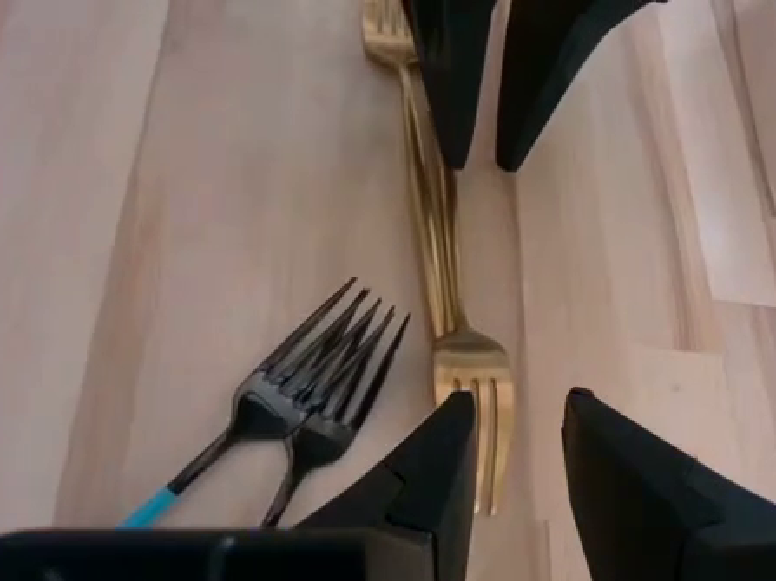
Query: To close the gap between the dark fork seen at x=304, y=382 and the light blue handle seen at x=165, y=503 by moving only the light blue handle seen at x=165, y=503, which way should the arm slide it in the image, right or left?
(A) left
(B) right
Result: B
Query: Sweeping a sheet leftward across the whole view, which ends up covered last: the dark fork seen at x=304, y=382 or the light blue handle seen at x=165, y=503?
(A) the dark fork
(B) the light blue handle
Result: B
